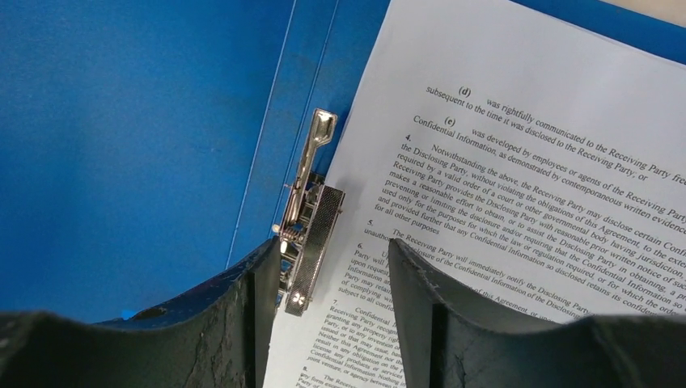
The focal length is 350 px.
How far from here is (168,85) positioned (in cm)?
17.7

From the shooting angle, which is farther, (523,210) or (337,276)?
(337,276)

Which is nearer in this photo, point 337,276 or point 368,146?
point 368,146

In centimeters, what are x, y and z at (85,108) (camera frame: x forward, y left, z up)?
(19.0, 14.2, 4.8)

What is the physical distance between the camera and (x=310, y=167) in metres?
0.16

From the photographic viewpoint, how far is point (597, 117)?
14.4 centimetres

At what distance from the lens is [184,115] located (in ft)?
0.59

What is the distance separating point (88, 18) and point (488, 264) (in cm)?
23.5

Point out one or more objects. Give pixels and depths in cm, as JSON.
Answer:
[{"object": "metal spine clip", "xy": [309, 217], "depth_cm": 16.8}]

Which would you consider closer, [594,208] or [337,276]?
[594,208]

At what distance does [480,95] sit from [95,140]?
204 mm

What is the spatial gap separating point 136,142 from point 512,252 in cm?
20.4

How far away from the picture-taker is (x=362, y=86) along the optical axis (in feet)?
0.52

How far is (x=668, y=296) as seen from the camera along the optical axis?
0.525 feet

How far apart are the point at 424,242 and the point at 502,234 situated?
3.7cm

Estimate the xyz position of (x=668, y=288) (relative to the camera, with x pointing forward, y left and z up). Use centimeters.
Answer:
(15.9, -14.9, -4.3)

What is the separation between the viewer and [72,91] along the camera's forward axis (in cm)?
18.8

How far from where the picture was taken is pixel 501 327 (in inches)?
2.38
